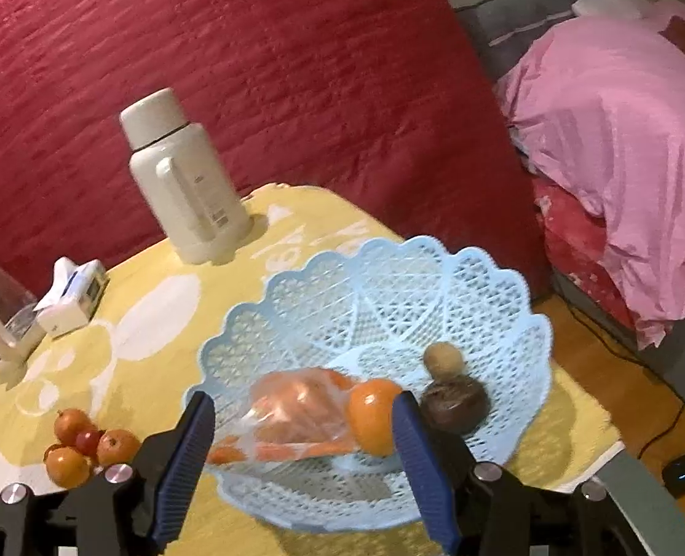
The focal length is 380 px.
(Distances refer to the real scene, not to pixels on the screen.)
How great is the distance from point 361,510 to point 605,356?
3.750 feet

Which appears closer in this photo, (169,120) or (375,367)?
(375,367)

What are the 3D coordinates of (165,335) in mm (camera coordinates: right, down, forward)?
(-195, 63, 383)

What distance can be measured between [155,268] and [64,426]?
0.331 m

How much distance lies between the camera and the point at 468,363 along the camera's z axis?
23.4 cm

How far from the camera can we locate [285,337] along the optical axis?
28.6 cm

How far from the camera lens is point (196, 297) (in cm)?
42.4

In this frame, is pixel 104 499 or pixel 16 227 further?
pixel 16 227

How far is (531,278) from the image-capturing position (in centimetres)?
121.8

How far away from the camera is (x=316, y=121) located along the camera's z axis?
3.232 feet

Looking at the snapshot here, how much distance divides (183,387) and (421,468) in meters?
0.280

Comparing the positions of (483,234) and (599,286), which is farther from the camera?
(483,234)

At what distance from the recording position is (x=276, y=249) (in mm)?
462

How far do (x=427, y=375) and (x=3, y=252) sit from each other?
128.1cm

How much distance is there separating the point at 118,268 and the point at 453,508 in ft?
2.214

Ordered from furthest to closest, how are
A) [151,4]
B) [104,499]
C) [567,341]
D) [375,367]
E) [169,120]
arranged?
[567,341], [151,4], [169,120], [375,367], [104,499]

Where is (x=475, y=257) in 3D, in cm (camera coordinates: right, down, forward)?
(9.1, -1.5, 24.8)

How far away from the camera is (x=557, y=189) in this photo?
107.3cm

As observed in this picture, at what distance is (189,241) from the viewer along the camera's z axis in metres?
0.499

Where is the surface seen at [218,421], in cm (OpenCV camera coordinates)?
(-7.6, 8.9, 21.4)

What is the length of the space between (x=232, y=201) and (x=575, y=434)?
0.493 m

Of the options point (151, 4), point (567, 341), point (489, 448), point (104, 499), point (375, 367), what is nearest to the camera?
point (104, 499)

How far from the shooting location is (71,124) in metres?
0.821
